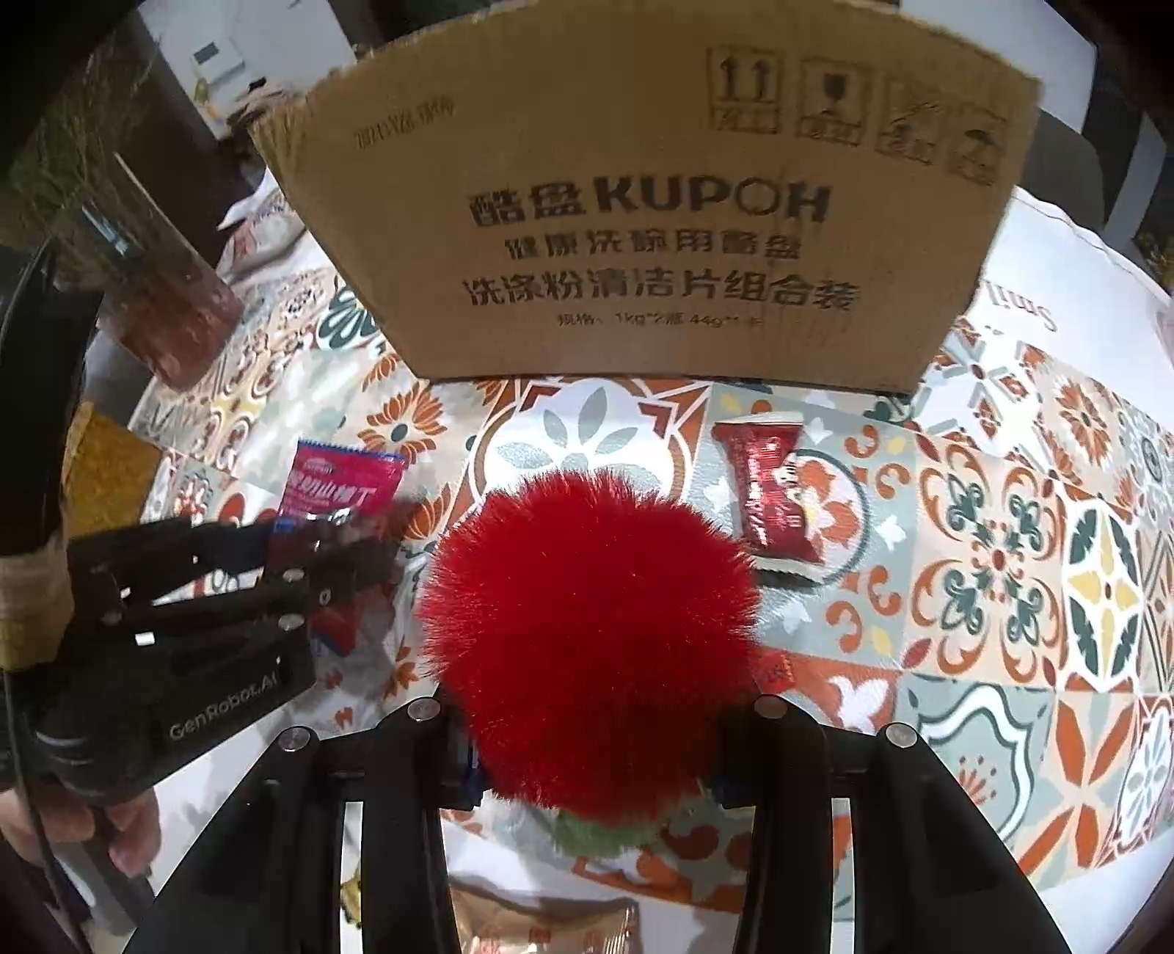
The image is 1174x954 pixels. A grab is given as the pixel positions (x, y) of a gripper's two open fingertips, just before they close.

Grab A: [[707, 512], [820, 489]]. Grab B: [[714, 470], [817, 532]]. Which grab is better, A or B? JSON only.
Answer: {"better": "A", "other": "slips"}

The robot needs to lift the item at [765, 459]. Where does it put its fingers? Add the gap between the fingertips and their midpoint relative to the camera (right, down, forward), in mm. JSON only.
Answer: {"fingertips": [[707, 508], [820, 490]], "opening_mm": 44, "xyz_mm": [62, -2, 156]}

